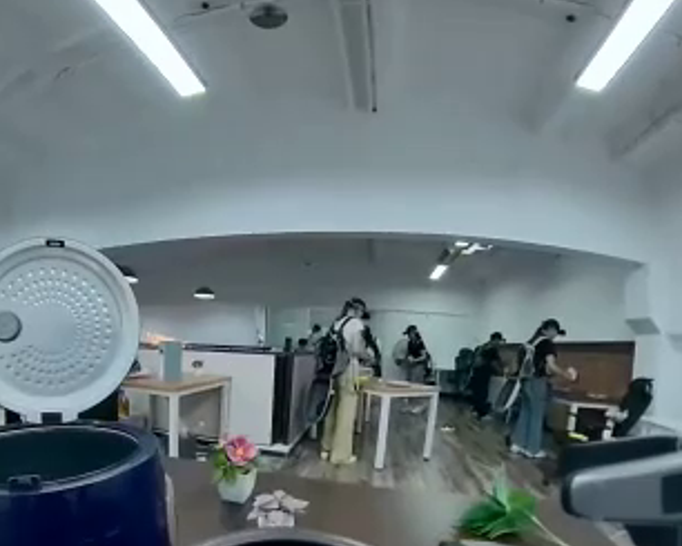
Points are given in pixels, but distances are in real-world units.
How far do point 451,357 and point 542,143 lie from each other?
3.79 meters

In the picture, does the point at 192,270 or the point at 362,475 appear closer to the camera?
the point at 362,475

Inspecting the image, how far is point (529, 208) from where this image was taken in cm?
304.4

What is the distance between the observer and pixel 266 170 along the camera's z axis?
334.6 cm

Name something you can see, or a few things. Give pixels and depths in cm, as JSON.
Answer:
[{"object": "cooker", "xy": [45, 502], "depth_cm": 15.4}]

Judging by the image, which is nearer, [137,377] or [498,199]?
[137,377]

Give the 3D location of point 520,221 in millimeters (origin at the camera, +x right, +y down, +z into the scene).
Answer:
(1582, -511, 3024)

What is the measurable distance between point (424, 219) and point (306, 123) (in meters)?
1.46

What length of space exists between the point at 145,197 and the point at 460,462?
4356 millimetres

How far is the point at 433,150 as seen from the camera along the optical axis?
10.596 ft

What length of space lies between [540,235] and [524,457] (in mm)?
2305

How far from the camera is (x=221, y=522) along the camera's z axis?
45.4cm

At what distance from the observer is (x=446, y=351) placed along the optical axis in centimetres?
583.0

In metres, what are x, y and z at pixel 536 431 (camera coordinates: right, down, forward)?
(2.367, 1.677, 3.487)

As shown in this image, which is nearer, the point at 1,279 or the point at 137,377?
the point at 1,279

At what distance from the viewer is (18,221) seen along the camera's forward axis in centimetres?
368.1

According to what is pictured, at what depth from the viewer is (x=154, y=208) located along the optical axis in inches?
134.34

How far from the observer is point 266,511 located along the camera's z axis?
0.42 meters
